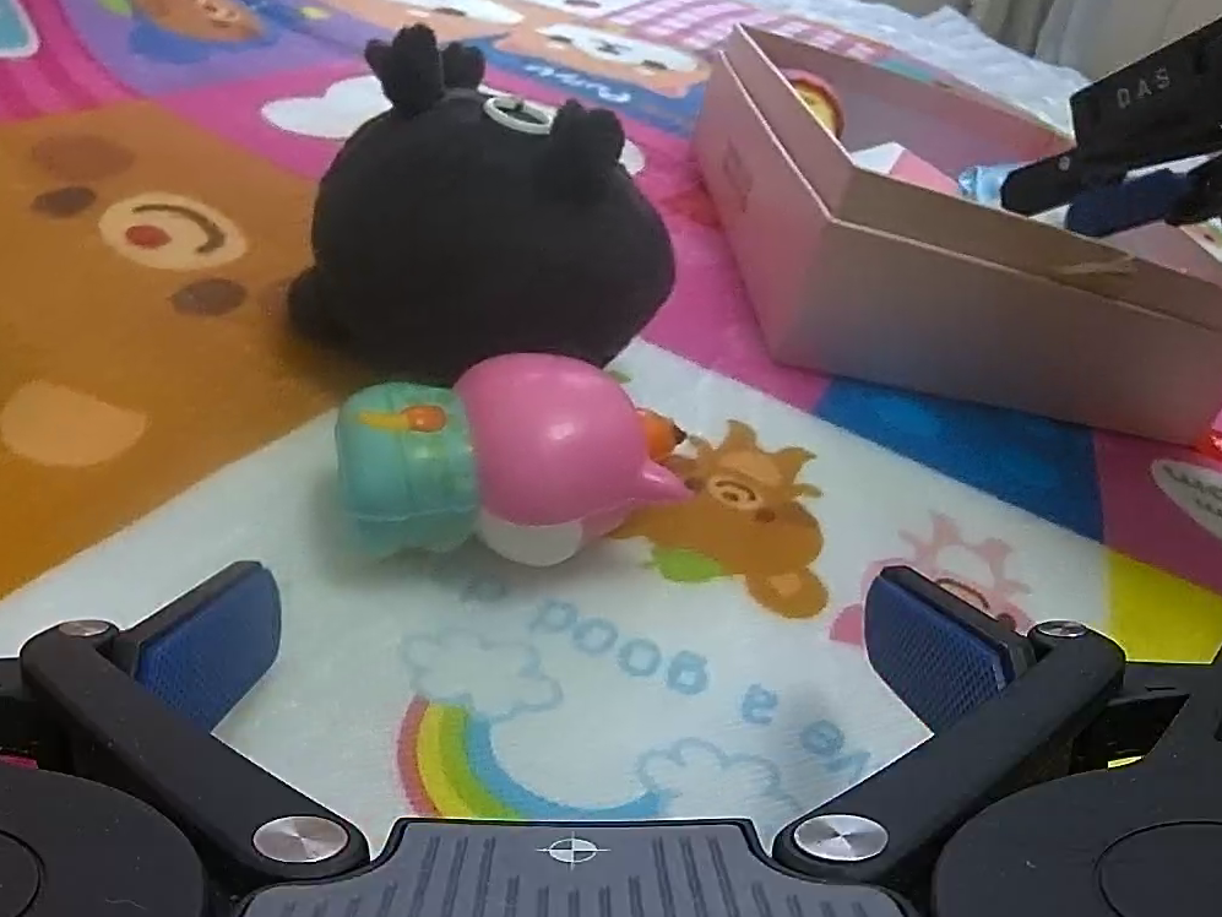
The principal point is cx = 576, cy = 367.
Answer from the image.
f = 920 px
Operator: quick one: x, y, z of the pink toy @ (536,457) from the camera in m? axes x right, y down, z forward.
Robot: (-0.007, 0.018, 0.167)
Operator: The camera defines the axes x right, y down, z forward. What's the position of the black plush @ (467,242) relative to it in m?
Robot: (-0.023, -0.025, 0.200)
